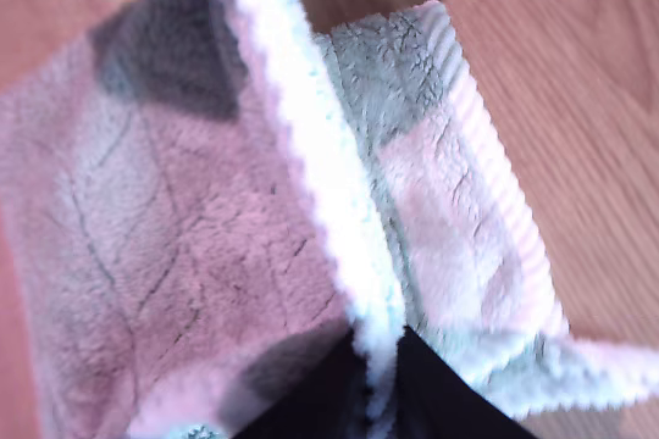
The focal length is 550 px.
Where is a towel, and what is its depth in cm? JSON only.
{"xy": [233, 185], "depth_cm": 15.5}
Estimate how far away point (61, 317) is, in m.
0.157
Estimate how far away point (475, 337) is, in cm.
17.4
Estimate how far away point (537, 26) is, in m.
0.213
